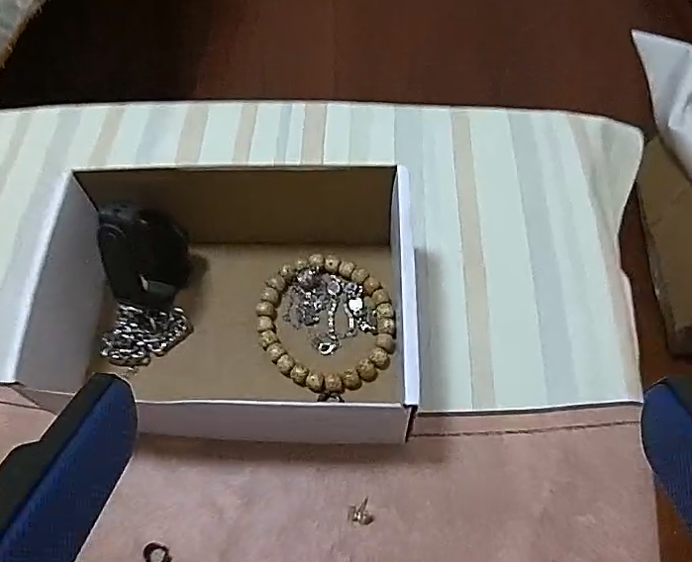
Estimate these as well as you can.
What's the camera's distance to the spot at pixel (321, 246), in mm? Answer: 346
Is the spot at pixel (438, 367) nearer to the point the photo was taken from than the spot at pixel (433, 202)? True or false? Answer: true
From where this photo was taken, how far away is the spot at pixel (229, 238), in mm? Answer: 342
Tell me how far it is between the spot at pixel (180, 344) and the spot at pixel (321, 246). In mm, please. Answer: 96
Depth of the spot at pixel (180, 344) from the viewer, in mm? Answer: 322
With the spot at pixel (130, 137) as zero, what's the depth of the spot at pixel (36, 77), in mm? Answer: 670
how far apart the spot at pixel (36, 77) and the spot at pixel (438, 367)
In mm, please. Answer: 1099
